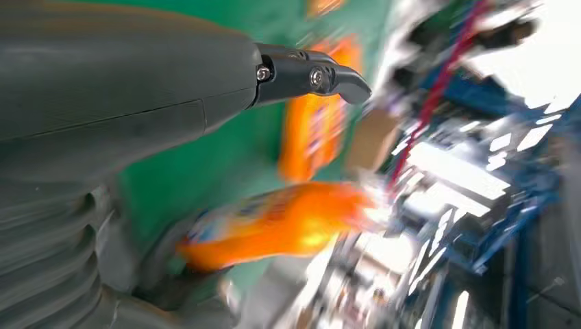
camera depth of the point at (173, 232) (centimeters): 41.7
